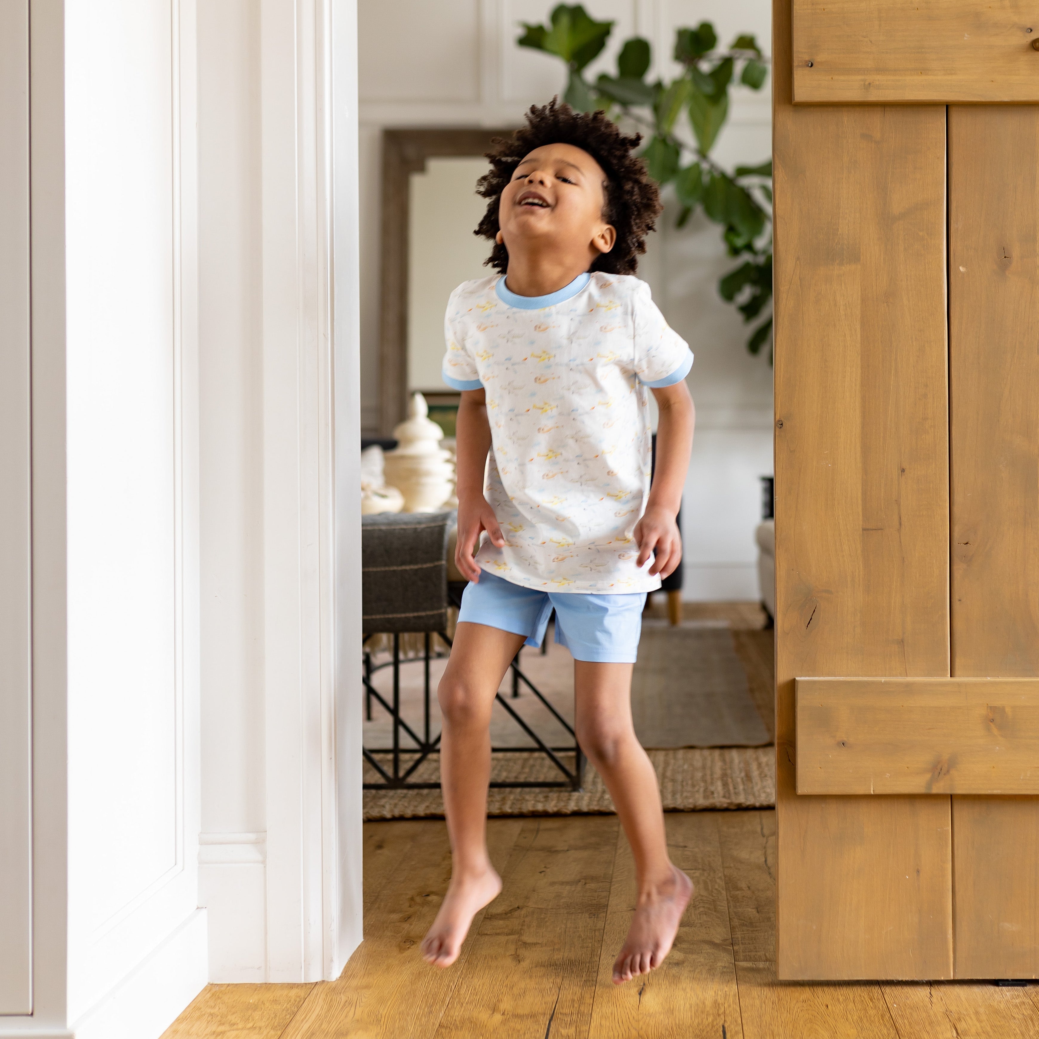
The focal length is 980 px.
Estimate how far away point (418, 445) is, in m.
2.258
